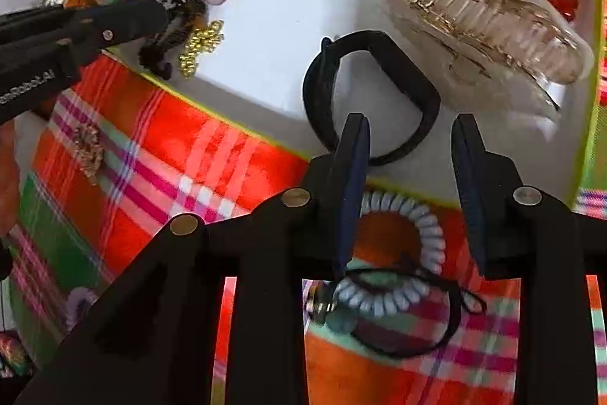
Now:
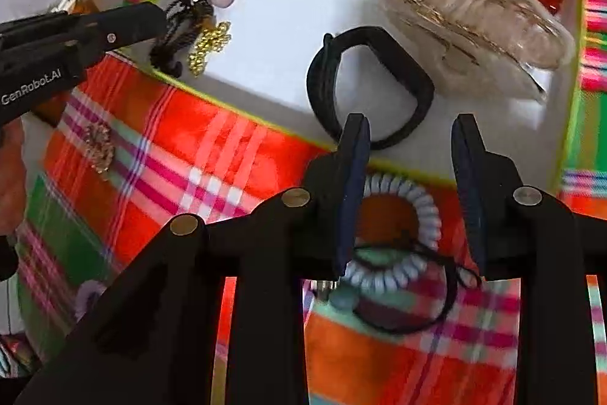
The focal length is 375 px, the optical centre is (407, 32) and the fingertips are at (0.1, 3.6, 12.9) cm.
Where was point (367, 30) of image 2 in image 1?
[369, 35]
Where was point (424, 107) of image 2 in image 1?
[429, 120]
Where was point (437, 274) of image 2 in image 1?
[439, 298]
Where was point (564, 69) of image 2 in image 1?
[581, 83]
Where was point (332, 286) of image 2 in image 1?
[329, 308]
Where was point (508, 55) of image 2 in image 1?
[525, 71]
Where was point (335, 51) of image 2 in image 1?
[333, 57]
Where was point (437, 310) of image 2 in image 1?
[439, 333]
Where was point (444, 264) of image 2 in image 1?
[448, 290]
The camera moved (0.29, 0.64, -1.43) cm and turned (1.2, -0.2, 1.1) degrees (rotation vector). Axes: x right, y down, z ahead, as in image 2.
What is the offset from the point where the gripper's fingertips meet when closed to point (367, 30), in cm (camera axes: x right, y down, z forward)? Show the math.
Match in image 1: (369, 35)
Lens distortion: small
Without the rotation = (369, 35) rotated by (-1.2, 0.2, -1.1) degrees = (370, 44)
Shift in y = 44 - 30 = 14 px
Pixels from centre = 44 - 32 = 12 px
Depth = (focal length * move down - pixels from centre * move ahead) / shift = (375 * 0.64 - 12 * (-1.43)) / 14 = (240 - (-17.16)) / 14 = 257.16 / 14 = 18.4 cm
Right of the camera = (x - centre x) * depth / focal length = (367 - 407) * 18.4 / 375 = -2.0 cm
Down from the camera = (y - centre y) * depth / focal length = (30 - 32) * 18.4 / 375 = -0.1 cm
Offset = (right, down, depth) - fingertips = (-2.0, -0.1, 18.4) - (0.1, 3.6, 12.9) = (-2.1, -3.7, 5.5) cm
Would closing now pinch that exact spot? no
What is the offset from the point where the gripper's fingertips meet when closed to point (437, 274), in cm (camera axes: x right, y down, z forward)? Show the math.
Match in image 1: (439, 298)
Lens distortion: too large to triangulate
Depth by eye ~ 13.7 cm
Right of the camera ~ 1.3 cm
Down from the camera ~ 10.5 cm
Offset = (right, down, depth) - fingertips = (1.3, 10.5, 13.7) - (0.1, 3.6, 12.9) = (1.2, 6.9, 0.8) cm
Would closing now pinch that exact spot? no
